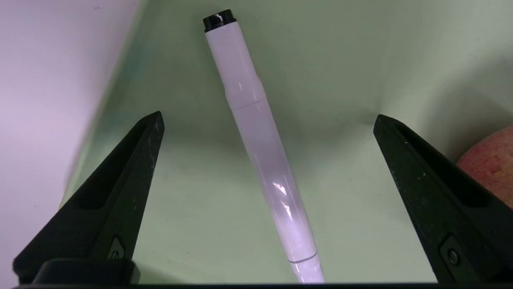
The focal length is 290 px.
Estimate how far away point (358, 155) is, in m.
0.14
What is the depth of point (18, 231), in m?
0.15
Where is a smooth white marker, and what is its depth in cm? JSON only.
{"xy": [268, 160], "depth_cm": 12.5}
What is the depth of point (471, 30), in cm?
11.8
